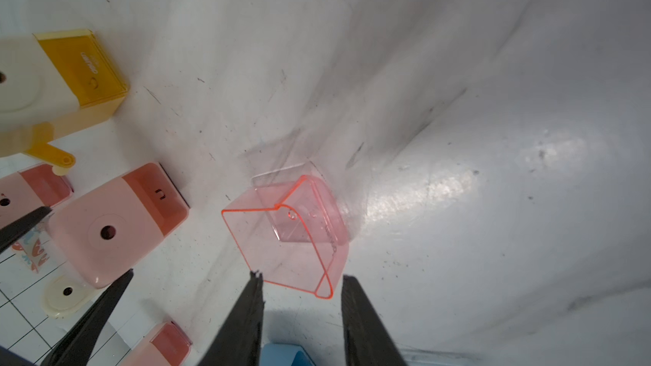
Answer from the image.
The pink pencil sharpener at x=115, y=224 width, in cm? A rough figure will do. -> roughly 5 centimetres
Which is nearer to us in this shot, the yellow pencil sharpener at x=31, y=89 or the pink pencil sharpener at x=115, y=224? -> The yellow pencil sharpener sits closer.
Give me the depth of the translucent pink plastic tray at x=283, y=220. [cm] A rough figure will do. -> Estimated at 17 centimetres.
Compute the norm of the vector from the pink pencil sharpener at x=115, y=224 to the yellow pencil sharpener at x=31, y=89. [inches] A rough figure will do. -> Close to 3 inches.
